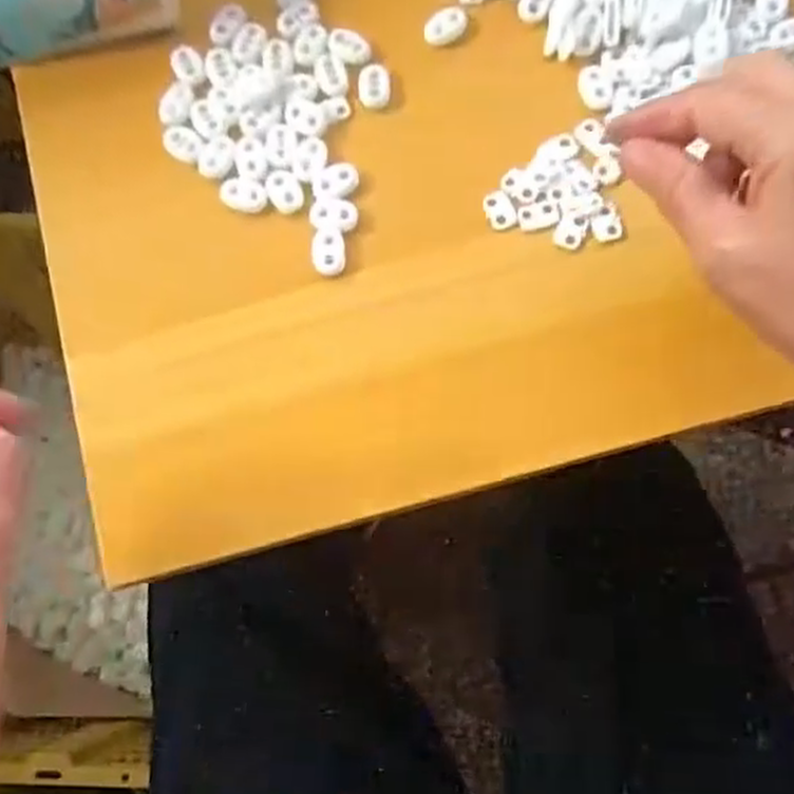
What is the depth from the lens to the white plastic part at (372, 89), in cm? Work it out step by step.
Edge pixels: (375, 62), (374, 110)
Actual span across the line of sight ≈ 2.4 cm
Span in pixels = √((375 - 374)² + (110 - 62)²) = 48 px
Focal length ≈ 820 px
Distance = focal length · actual span / span in pixels = 820 · 2.4 / 48 = 41.0 cm
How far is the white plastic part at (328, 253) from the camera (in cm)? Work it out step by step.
Edge pixels: (328, 230), (328, 277)
Actual span across the line of sight ≈ 2.2 cm
Span in pixels = 277 - 230 = 47 px
Distance = focal length · actual span / span in pixels = 820 · 2.2 / 47 = 38.4 cm
